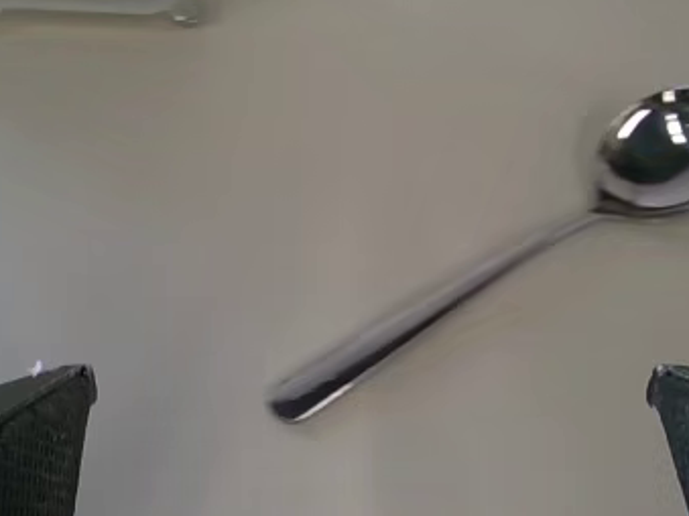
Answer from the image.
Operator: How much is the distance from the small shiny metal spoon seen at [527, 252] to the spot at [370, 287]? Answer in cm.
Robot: My estimate is 5.1 centimetres.
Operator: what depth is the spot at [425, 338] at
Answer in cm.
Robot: I'd say 23.9 centimetres.
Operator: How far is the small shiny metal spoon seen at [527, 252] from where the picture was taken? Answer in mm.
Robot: About 263 millimetres.
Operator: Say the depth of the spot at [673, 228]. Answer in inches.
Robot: About 10.8 inches.
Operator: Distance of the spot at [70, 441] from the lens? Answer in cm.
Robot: The camera is 9.0 centimetres from the spot at [70, 441].
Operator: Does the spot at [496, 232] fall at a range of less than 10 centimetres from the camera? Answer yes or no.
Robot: no
